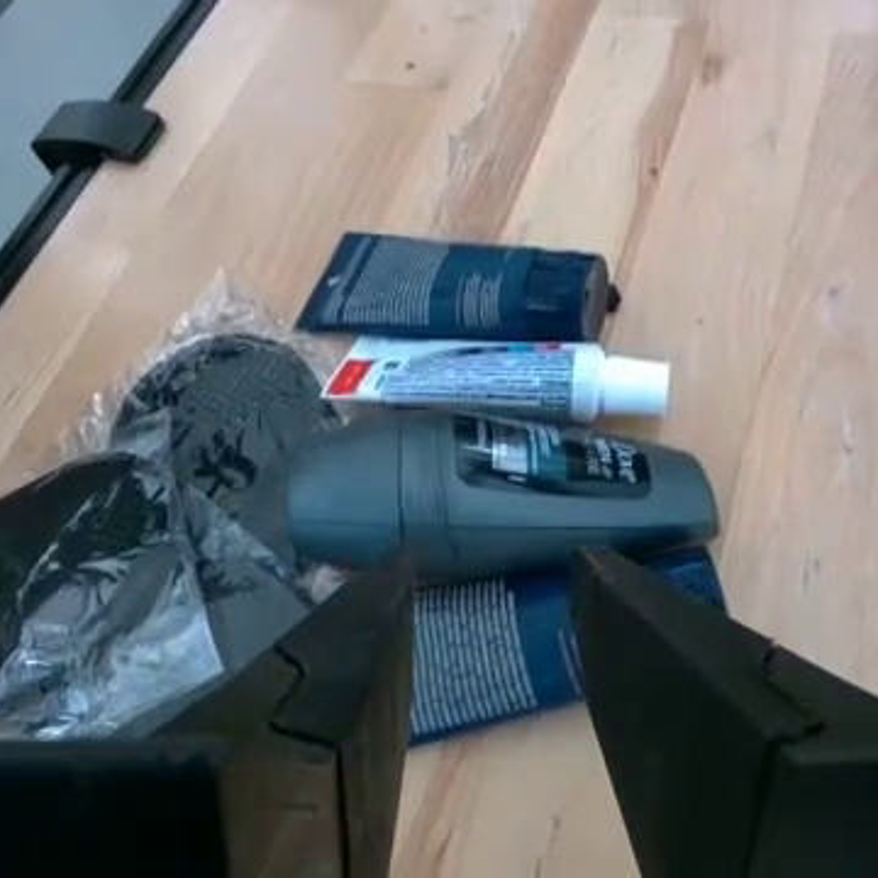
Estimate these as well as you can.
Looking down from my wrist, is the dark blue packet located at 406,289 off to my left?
yep
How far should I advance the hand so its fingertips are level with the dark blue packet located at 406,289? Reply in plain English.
0.164 metres forward.
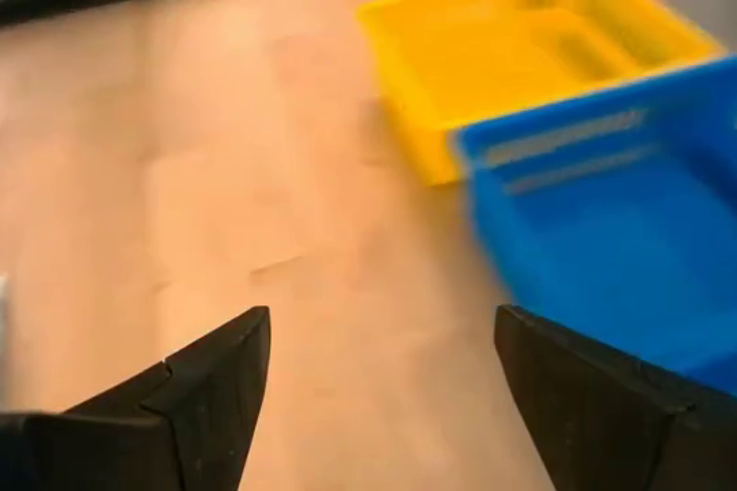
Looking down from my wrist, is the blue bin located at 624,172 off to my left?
nope
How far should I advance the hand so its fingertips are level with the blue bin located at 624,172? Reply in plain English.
0.145 metres forward.
